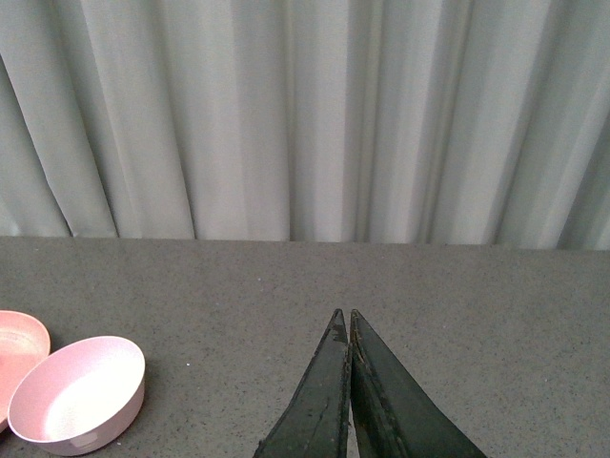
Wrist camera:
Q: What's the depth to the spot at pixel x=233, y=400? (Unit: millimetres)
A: 408 mm
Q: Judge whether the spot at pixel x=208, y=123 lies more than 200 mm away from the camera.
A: Yes
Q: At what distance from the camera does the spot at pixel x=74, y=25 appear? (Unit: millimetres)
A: 525 mm
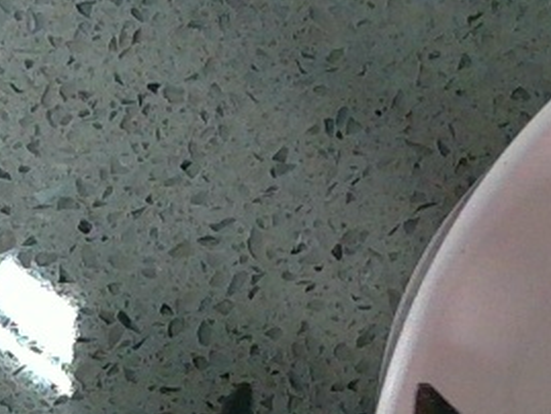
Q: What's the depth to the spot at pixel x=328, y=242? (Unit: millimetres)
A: 119 mm
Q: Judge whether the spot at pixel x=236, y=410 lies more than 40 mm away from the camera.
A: Yes
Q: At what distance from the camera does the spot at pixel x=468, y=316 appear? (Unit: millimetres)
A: 116 mm
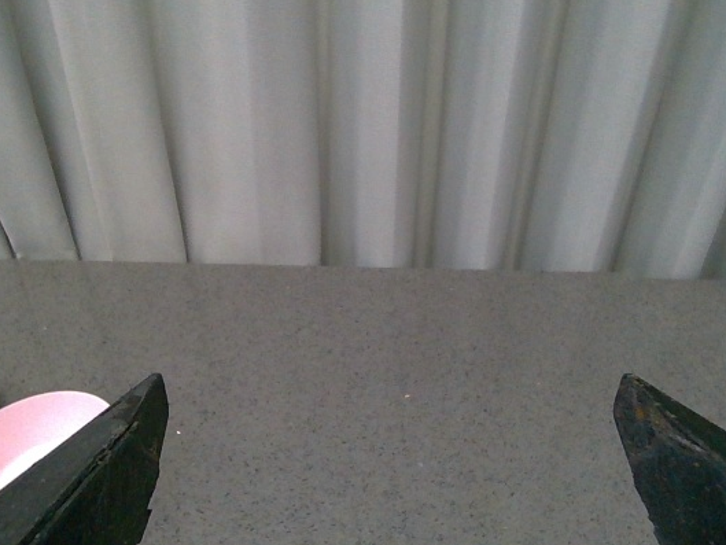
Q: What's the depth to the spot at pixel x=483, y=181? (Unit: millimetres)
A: 665 mm
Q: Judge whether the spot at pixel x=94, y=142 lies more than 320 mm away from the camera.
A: Yes
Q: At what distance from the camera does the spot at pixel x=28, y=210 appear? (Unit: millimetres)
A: 646 mm
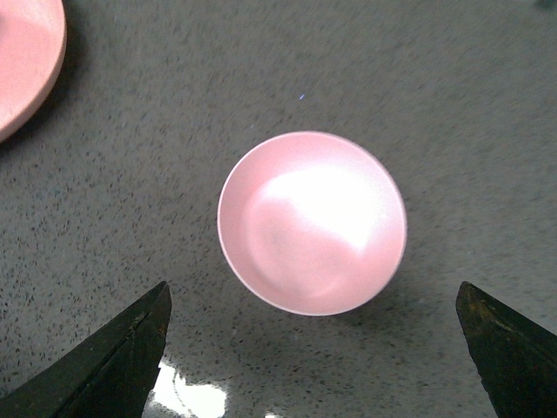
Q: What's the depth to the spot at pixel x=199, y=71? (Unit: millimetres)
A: 293 mm
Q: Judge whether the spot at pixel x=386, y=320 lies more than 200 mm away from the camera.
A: Yes
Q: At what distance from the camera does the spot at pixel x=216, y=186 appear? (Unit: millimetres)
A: 264 mm
